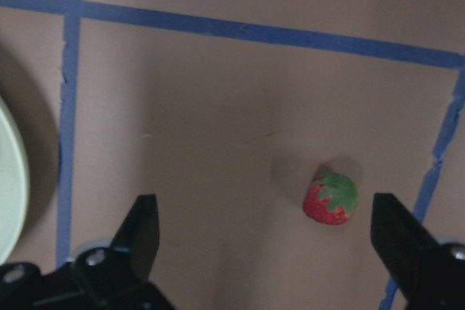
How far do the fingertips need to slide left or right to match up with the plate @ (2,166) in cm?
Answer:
left: 16.3
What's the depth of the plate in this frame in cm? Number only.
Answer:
23.6
